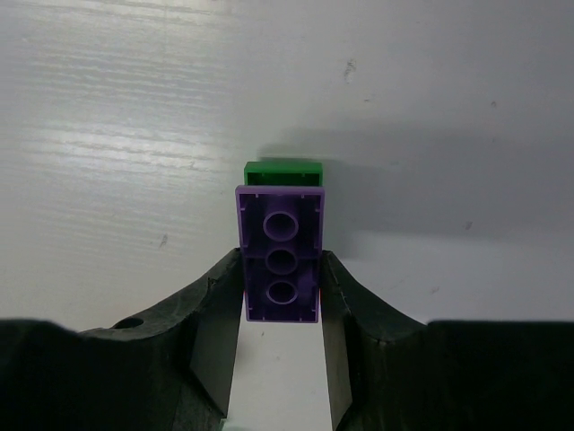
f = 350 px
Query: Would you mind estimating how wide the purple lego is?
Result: approx. 3.1 centimeters
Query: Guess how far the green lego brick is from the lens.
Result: approx. 14.0 centimeters
